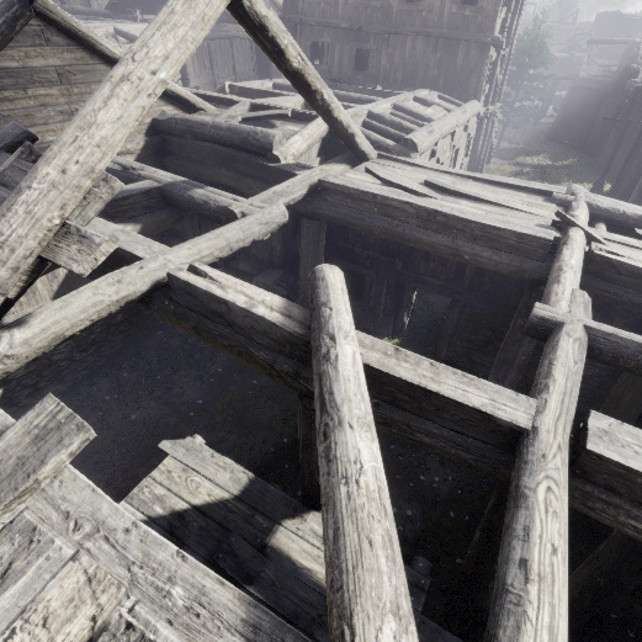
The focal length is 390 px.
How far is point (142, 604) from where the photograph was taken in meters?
2.22

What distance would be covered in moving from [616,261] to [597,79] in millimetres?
40010

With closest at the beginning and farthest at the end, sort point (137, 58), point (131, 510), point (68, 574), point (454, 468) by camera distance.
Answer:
point (68, 574), point (137, 58), point (131, 510), point (454, 468)

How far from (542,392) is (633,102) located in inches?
1372

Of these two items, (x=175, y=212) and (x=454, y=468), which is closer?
(x=175, y=212)

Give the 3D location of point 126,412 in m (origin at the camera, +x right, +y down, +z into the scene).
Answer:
(-4.72, 2.22, 9.96)

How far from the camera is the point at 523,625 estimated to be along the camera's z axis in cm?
208

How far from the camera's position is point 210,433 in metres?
9.22

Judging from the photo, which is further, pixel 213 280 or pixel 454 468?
pixel 454 468

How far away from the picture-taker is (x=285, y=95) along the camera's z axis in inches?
485

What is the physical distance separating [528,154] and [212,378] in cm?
3347

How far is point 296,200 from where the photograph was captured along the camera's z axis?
7515 millimetres

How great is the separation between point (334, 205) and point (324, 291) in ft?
13.6

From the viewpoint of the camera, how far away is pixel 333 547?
2.17 metres

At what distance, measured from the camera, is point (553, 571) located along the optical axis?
228 centimetres

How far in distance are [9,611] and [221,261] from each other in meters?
8.33

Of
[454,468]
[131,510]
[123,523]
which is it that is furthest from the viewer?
[454,468]

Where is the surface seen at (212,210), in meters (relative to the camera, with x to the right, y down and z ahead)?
(-1.78, -1.84, 6.64)

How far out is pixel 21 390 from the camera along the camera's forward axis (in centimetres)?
936

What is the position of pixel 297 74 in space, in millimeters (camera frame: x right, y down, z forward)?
(-343, -3775, 6024)

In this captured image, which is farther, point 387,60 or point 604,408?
point 387,60

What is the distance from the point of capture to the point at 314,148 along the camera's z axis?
957 cm

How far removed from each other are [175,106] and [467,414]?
9988mm
